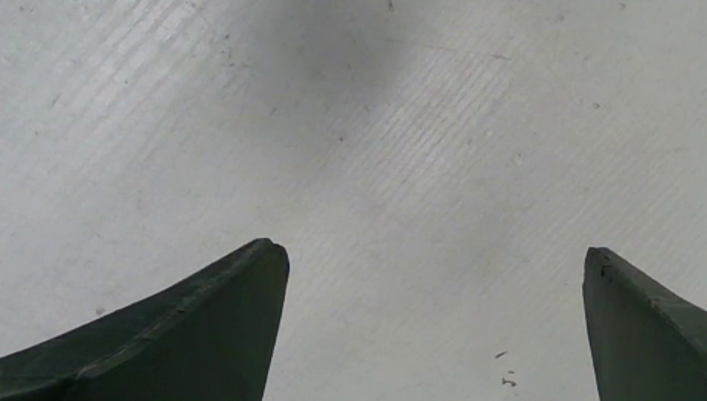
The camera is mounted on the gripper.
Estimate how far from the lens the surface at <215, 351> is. 11.4 centimetres
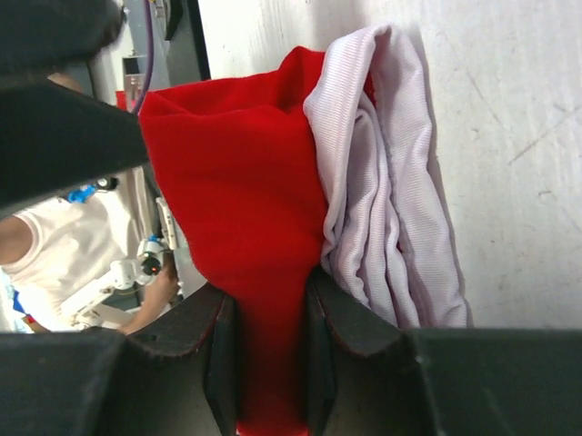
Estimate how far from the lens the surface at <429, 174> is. 9.1 centimetres
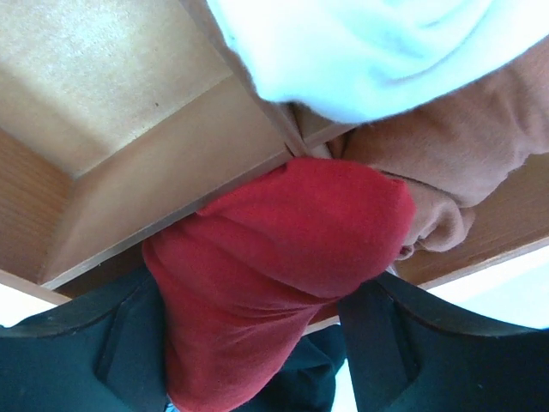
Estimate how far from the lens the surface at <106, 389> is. 7.2 centimetres
